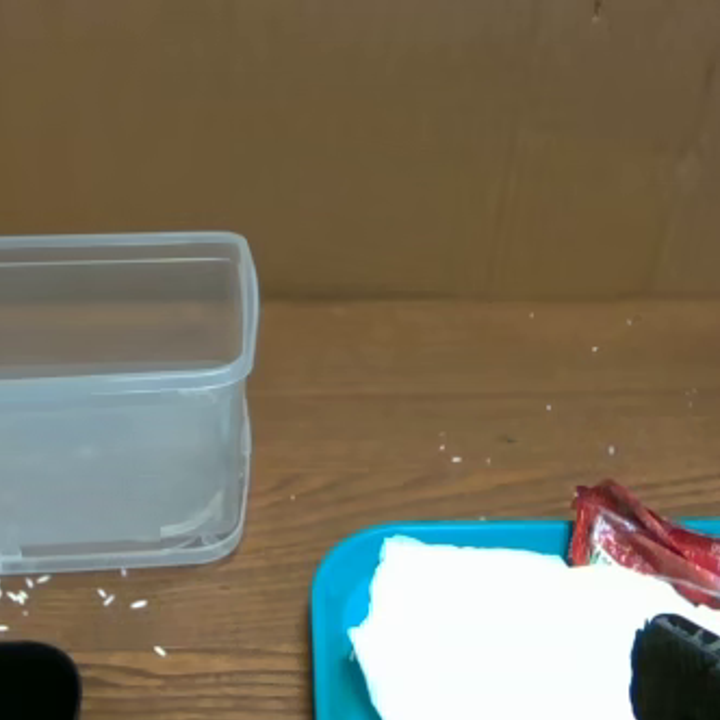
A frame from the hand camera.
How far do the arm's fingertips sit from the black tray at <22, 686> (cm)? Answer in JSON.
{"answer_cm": 19.4}

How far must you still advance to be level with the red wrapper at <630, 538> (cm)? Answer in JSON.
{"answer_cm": 18.5}

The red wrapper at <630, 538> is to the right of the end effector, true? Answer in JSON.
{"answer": true}

